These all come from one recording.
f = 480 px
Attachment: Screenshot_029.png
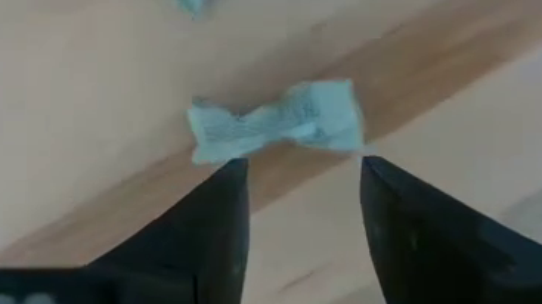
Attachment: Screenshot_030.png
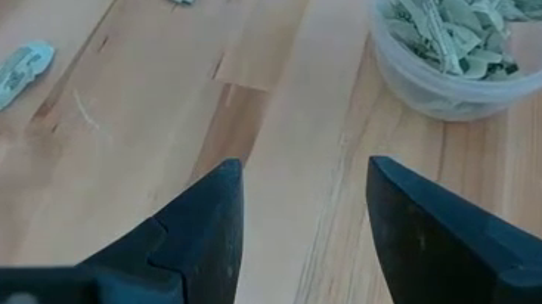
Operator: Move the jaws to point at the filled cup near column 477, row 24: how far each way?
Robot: right 9.1 centimeters, up 1.0 centimeters
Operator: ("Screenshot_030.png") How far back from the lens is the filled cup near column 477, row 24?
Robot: roughly 23.0 centimeters
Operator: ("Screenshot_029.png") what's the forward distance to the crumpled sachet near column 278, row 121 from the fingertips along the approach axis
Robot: roughly 4.0 centimeters
